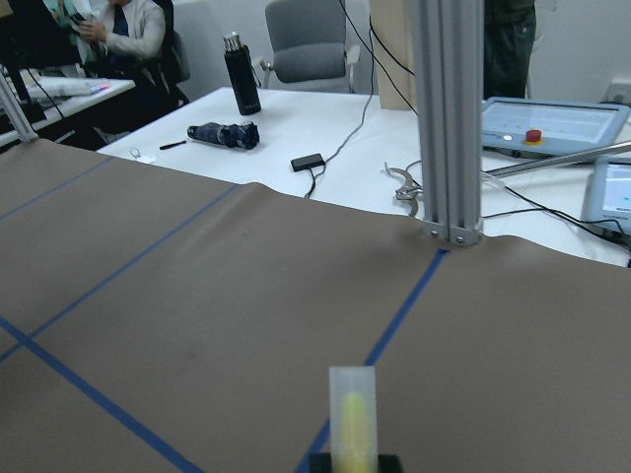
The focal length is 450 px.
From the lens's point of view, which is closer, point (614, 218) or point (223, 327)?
point (223, 327)

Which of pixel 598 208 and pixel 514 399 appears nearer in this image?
pixel 514 399

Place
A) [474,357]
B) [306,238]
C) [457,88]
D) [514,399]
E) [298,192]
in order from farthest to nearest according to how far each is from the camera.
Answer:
[298,192]
[306,238]
[457,88]
[474,357]
[514,399]

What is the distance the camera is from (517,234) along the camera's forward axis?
71.7 cm

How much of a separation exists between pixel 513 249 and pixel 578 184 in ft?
1.17

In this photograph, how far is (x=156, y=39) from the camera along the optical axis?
2.66m

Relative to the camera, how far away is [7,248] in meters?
0.77

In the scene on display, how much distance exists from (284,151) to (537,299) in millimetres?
788

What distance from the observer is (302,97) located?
1.46m

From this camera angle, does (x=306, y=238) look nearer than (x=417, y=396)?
No

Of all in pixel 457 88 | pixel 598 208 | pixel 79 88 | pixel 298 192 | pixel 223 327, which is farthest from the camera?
pixel 79 88

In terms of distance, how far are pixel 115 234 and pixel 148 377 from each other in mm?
338

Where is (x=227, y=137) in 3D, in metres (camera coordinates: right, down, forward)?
(-0.235, -0.259, 1.211)

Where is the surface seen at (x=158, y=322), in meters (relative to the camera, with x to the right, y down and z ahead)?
(-0.189, 0.106, 0.546)

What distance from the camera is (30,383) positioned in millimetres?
500

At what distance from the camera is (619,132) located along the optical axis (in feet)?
2.91

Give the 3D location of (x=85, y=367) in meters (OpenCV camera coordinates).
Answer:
(-0.257, 0.148, 0.506)

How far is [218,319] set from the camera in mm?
530

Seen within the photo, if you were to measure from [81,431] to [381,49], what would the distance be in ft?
3.49

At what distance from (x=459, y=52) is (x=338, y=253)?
275mm

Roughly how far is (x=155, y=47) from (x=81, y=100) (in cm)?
90.4

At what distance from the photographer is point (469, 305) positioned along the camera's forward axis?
0.48 metres

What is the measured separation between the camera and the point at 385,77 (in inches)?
47.22
